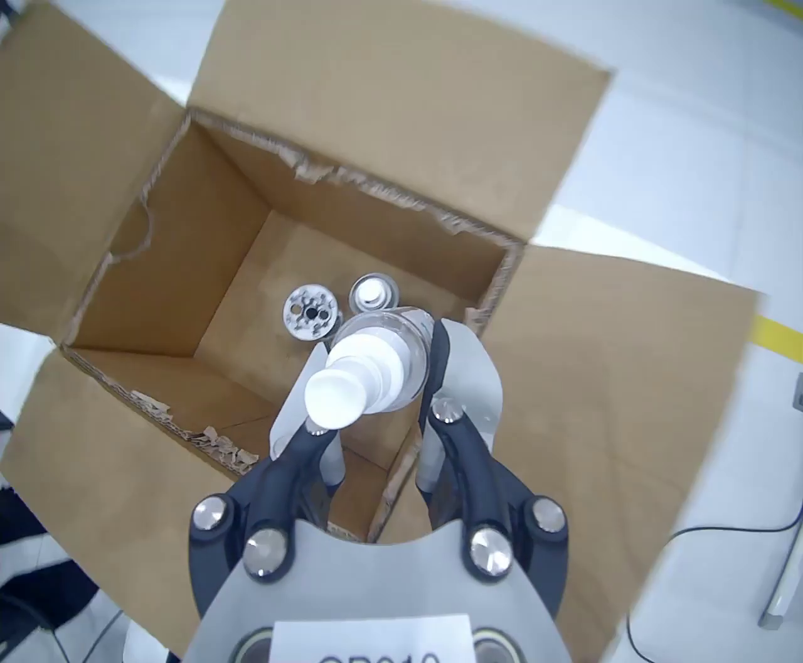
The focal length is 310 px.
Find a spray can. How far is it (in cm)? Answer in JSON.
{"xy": [374, 291], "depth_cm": 25.9}
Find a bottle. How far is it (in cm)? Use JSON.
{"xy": [382, 358], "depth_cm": 9.6}
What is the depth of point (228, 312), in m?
0.390
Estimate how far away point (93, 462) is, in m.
0.211
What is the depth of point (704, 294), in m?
0.162
